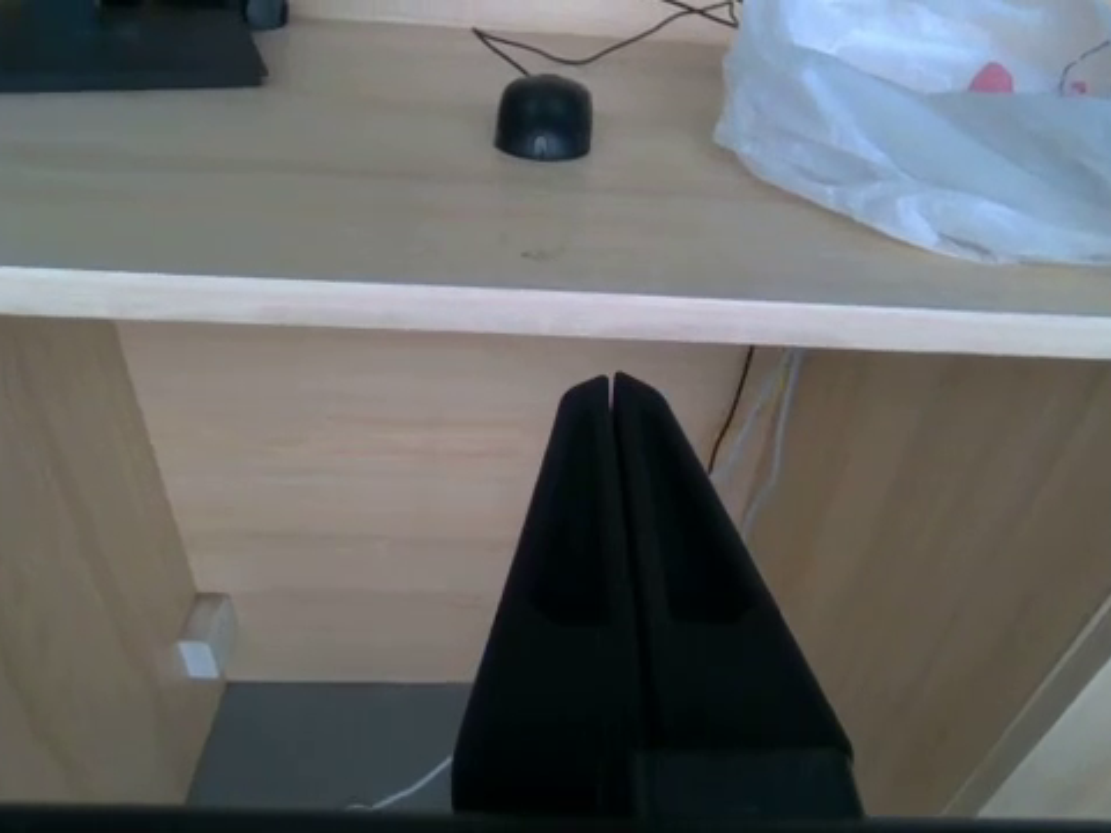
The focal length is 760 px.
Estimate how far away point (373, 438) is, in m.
0.924
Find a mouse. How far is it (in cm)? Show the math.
Pixel: (545, 116)
Edge pixels: (498, 118), (591, 118)
Apparent size = 591 − 498 = 93 px
Actual size ≈ 4.8 cm
Distance = focal length × actual size ÷ apparent size = 760 × 4.8 ÷ 93 = 39.2 cm
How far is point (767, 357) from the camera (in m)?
0.861
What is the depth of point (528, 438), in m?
0.938
